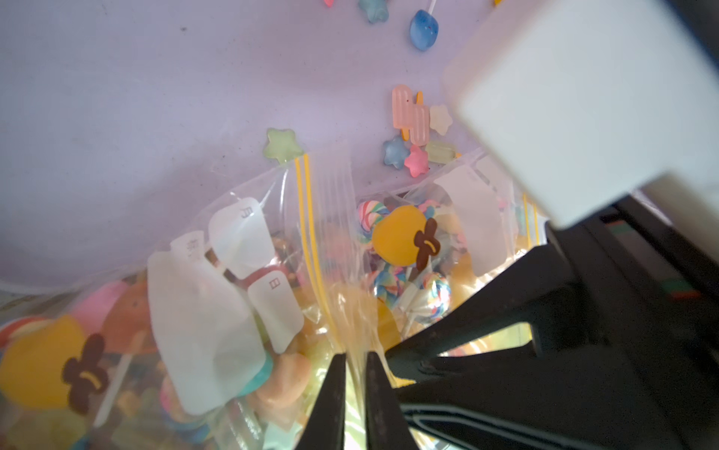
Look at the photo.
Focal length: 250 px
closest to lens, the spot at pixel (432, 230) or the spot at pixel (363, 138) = the spot at pixel (432, 230)
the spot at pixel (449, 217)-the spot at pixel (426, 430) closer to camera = the spot at pixel (426, 430)
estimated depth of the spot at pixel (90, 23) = 108 millimeters
